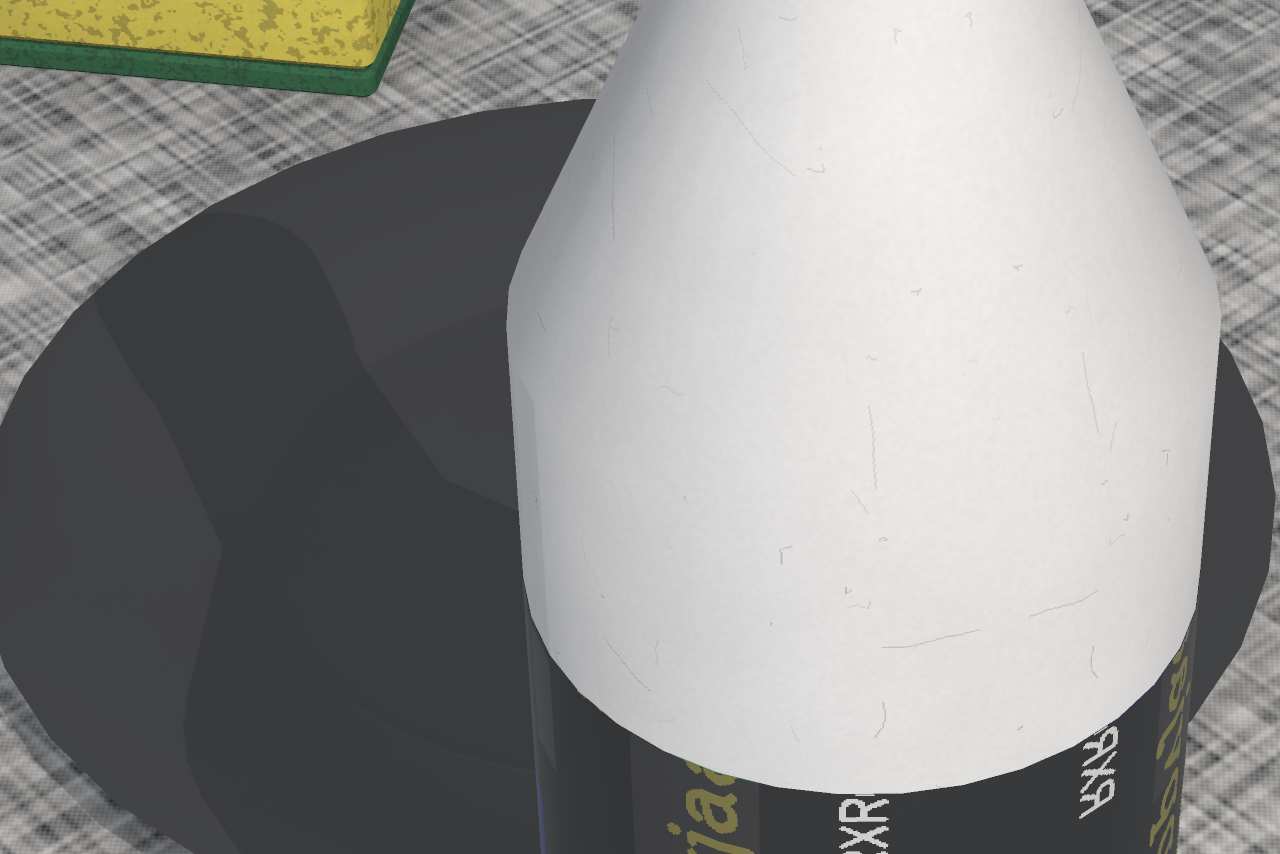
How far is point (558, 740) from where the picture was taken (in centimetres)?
43.2

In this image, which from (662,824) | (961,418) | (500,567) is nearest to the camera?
(961,418)

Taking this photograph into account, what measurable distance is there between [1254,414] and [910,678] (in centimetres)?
27.9

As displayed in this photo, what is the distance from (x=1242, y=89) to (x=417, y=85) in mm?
163

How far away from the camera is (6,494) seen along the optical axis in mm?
657

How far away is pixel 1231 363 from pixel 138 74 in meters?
0.235

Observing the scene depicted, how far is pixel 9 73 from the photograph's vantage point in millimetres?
779

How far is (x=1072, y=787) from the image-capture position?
0.415 metres

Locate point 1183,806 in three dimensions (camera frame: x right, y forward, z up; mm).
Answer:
(86, 612, -60)

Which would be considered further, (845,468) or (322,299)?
(322,299)

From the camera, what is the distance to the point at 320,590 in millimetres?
651

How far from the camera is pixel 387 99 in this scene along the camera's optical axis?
2.519 feet

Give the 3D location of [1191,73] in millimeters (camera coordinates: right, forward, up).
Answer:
(109, 766, 70)

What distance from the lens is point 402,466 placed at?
675 mm

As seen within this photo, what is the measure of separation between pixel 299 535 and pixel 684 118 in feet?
0.961

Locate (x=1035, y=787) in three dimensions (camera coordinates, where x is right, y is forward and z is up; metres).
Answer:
(0.042, 0.412, -0.038)

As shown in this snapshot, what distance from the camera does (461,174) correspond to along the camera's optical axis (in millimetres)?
727

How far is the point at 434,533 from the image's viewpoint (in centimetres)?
66.2

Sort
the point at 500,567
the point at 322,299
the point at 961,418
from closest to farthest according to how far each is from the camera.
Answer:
the point at 961,418 → the point at 500,567 → the point at 322,299

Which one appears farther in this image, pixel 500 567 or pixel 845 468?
pixel 500 567

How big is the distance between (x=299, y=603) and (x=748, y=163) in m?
0.286
